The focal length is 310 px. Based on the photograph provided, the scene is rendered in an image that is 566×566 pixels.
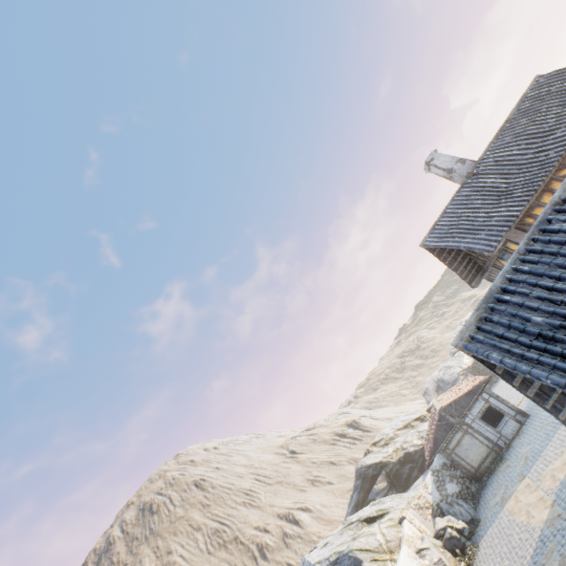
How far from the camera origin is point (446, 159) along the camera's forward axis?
54.3 feet

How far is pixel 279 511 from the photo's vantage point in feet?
162

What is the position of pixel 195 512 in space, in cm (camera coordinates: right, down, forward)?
(-1726, 4561, 5913)

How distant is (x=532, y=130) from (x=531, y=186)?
3829 mm

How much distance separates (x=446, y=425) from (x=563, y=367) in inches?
888

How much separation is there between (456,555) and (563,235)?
20117 millimetres

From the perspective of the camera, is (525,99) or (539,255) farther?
(525,99)

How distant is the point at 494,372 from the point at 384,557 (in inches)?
741

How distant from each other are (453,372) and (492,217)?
35.3 meters

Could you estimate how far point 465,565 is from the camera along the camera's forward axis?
15.2 m

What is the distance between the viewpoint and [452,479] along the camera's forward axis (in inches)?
815

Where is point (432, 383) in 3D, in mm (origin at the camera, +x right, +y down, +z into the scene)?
(22454, 15216, 45455)

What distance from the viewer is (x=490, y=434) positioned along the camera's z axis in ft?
69.4

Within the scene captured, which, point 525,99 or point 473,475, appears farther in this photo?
point 473,475

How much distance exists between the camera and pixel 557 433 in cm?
1579

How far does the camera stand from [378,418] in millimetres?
64631

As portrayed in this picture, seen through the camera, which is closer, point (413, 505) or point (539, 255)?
point (539, 255)

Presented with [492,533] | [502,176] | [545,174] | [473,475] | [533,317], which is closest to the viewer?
[533,317]

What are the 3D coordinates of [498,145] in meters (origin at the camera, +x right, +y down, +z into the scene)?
(10.52, -6.65, 15.15)

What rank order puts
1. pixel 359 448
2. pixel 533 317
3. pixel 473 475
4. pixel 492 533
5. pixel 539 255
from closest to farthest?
1. pixel 533 317
2. pixel 539 255
3. pixel 492 533
4. pixel 473 475
5. pixel 359 448

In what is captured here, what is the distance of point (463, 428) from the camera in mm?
21828

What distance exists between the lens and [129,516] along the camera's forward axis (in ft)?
233

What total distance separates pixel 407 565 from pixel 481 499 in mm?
8486
